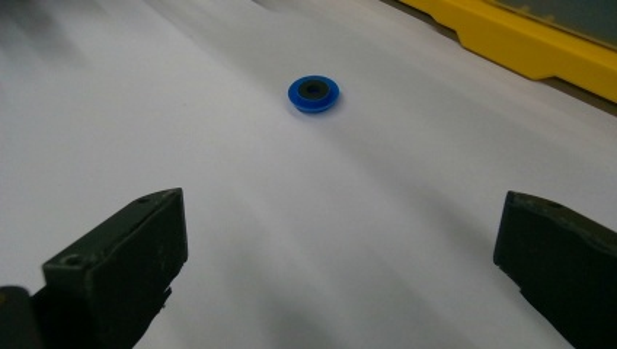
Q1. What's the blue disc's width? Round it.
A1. 0.03m

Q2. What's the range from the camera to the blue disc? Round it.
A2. 0.18m

